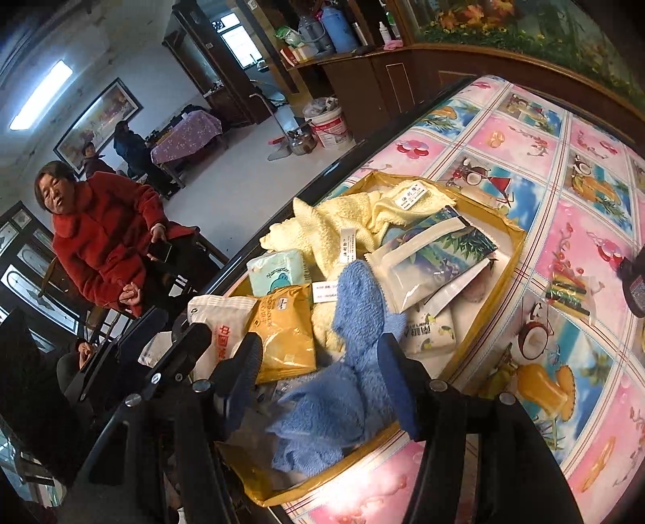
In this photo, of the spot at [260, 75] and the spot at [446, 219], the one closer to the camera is the spot at [446, 219].
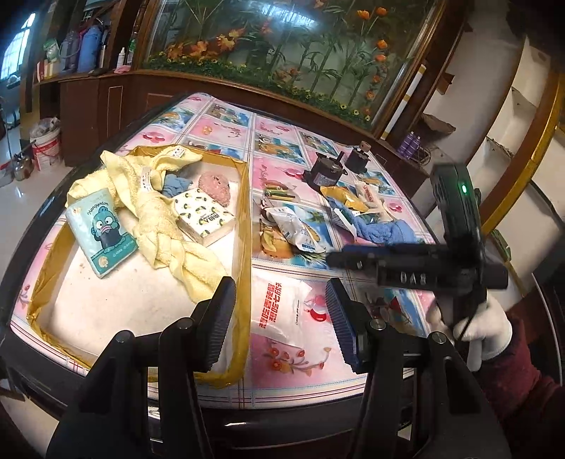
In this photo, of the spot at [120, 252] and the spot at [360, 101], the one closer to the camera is the spot at [120, 252].
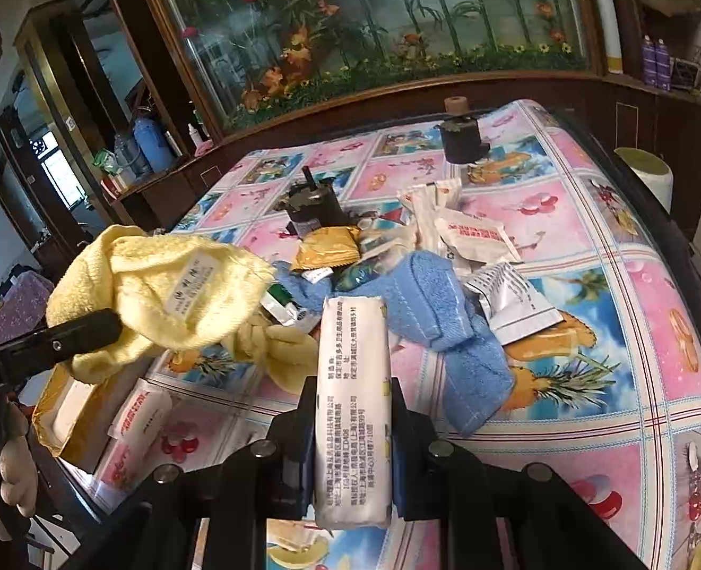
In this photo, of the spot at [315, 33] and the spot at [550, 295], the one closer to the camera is the spot at [550, 295].
